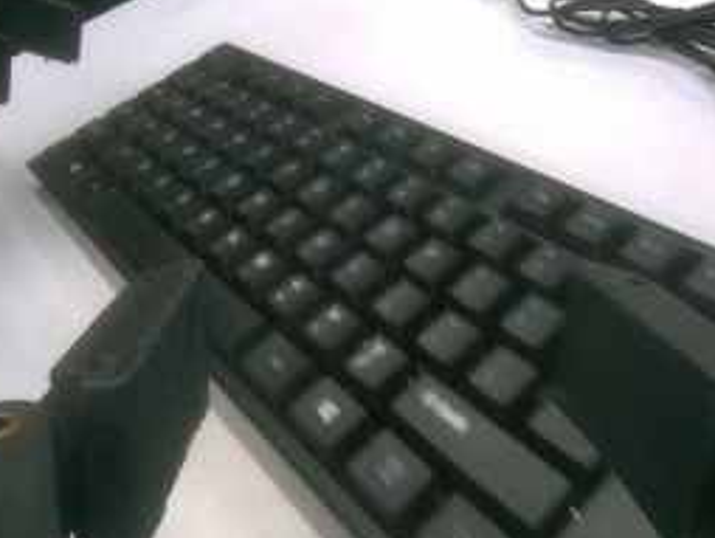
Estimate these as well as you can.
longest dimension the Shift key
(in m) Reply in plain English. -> close to 0.044 m
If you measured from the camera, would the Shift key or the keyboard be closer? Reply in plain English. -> The Shift key, by the look of it.
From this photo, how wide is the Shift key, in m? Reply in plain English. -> I'd put it at 0.015 m.
